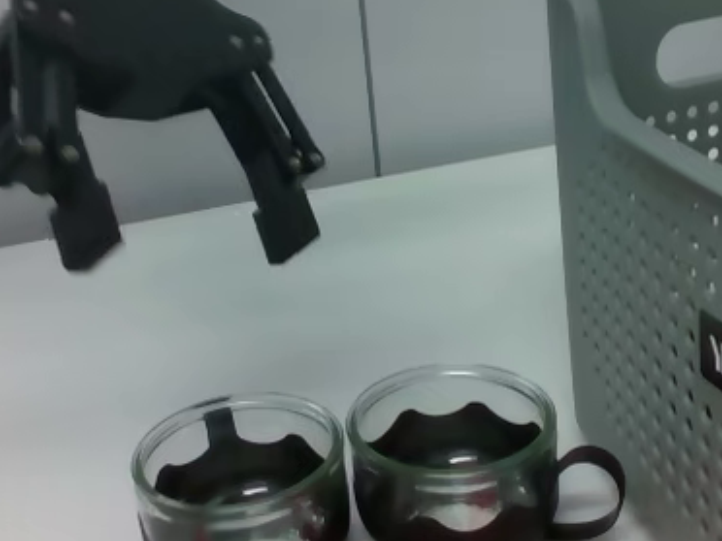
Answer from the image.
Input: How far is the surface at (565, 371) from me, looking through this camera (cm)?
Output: 53.8 centimetres.
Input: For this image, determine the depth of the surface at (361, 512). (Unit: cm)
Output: 43.0 centimetres.
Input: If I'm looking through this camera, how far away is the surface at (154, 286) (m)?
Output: 0.665 metres.
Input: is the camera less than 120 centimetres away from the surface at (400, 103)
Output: Yes.
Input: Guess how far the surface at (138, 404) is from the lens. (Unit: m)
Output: 0.552 metres.
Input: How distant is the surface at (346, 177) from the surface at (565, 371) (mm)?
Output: 304 millimetres.
